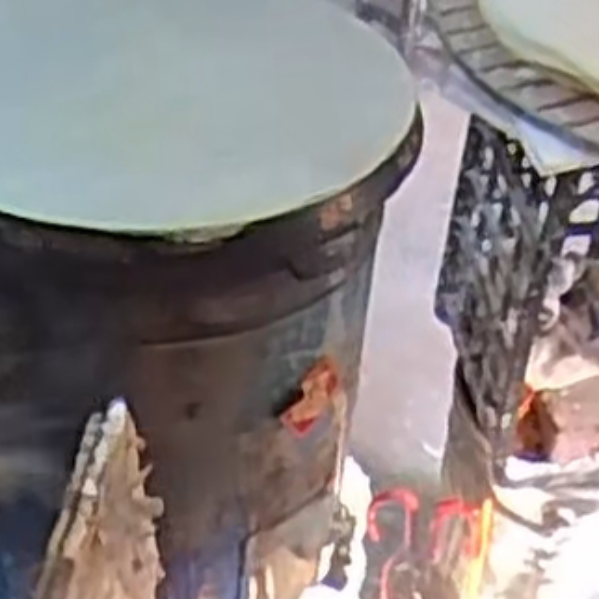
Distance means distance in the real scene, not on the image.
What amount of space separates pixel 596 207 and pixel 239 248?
29.46 inches

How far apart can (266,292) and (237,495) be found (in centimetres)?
20.8

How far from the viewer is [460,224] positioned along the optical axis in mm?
1470

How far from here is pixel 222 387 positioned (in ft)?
3.13

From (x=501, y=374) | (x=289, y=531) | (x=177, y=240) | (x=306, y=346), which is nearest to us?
(x=177, y=240)

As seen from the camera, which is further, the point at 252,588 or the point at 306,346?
the point at 252,588

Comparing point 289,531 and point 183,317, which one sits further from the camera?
point 289,531

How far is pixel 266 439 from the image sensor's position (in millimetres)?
1017

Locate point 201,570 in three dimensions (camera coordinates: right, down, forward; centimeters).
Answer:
(-7.9, 22.0, 107.3)

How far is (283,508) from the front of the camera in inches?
42.36

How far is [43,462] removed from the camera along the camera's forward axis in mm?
643

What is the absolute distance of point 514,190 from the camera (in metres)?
1.28

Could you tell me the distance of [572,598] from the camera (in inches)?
60.75

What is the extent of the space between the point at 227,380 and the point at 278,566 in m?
0.25

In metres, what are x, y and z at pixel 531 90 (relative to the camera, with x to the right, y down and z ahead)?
(0.199, -0.180, 1.104)

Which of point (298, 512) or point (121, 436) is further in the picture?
point (298, 512)

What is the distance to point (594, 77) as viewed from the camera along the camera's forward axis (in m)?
1.11

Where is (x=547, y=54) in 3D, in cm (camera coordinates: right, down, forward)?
(22.1, -21.8, 114.2)

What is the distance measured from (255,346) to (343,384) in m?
0.14

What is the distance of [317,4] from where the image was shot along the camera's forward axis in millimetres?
1170

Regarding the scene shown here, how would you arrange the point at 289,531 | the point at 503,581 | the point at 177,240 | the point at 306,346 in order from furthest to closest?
the point at 503,581
the point at 289,531
the point at 306,346
the point at 177,240

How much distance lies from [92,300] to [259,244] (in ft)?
0.38

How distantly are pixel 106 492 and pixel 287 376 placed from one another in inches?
8.48
